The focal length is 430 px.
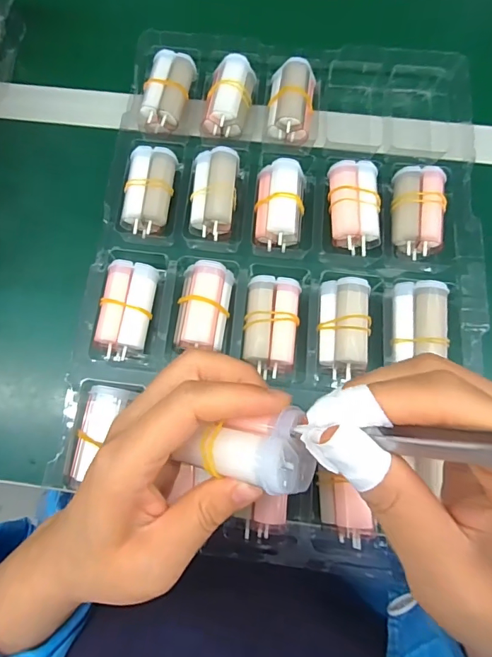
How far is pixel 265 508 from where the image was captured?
0.269m

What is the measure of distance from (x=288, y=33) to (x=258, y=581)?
185.5 centimetres

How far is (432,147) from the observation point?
0.371 m

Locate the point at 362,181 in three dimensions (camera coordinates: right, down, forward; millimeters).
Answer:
(88, -113, 329)

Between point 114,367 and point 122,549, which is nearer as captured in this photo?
point 122,549

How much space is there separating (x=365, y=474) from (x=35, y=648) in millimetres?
183

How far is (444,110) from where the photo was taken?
38.1 cm

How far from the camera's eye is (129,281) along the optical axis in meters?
0.295

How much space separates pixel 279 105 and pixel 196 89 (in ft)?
0.242

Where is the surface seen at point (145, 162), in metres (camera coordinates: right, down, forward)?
(-0.078, -0.129, 0.320)

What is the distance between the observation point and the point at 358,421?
0.511 feet

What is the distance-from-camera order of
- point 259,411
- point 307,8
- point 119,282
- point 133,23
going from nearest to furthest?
point 259,411, point 119,282, point 133,23, point 307,8

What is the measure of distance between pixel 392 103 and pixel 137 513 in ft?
1.258

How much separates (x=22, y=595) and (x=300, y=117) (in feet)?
1.168

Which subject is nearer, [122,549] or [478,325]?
[122,549]

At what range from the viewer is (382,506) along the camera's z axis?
0.151 metres

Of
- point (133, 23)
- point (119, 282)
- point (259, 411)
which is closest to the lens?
point (259, 411)

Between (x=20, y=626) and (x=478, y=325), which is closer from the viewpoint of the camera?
(x=20, y=626)

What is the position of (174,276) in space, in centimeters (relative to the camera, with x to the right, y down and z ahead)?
(-5.2, -3.9, 30.8)

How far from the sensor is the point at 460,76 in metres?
0.368

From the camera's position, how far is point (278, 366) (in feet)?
0.983

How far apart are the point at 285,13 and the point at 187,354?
178.8 centimetres

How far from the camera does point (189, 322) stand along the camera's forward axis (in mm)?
296
